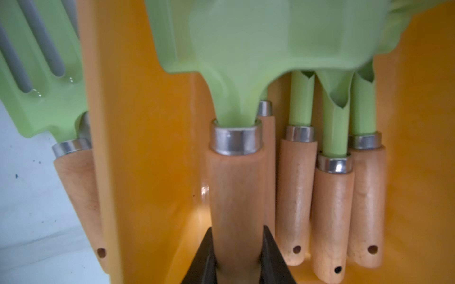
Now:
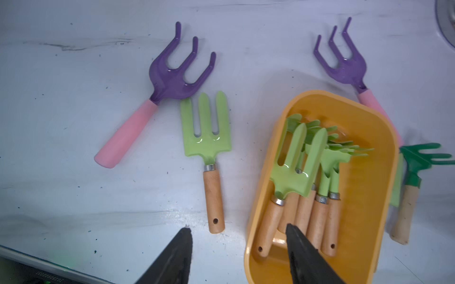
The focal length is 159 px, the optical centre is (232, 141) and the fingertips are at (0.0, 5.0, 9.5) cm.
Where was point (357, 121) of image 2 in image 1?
out of view
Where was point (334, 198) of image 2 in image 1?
[368, 147]
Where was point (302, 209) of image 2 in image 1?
[291, 190]
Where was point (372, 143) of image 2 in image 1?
out of view
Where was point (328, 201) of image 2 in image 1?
[353, 162]
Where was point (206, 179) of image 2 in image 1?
[60, 176]
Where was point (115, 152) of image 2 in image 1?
out of view
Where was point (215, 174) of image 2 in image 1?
[73, 161]
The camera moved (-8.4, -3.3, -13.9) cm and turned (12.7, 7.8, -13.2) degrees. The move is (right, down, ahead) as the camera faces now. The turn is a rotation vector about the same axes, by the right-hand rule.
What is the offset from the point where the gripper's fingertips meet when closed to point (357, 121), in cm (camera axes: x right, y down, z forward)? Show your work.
Match in image 1: out of view, so can't triangulate
Estimated depth ≈ 21.7 cm
Right of the camera = (x - centre x) * depth / focal length = (357 - 232) * 21.7 / 159 = 17.1 cm
Down from the camera = (y - centre y) * depth / focal length = (121 - 141) * 21.7 / 159 = -2.7 cm
From the fingertips = (right, down, depth) - fingertips = (17.1, -2.7, 21.7) - (0.0, 5.0, 9.5) = (17.1, -7.7, 12.2) cm
Is that point where the fingertips would close? no
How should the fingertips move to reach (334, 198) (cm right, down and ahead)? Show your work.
Match in image 1: (368, 147)
Lens distortion: small, but non-square pixels can throw off triangulation
Estimated depth ≈ 23.3 cm
Right of the camera ≈ 15.0 cm
Down from the camera ≈ 7.8 cm
From the fingertips = (right, down, depth) - fingertips = (15.0, 7.8, 23.3) - (0.0, 5.0, 9.5) = (15.0, 2.8, 13.8) cm
Is that point where the fingertips would close? no
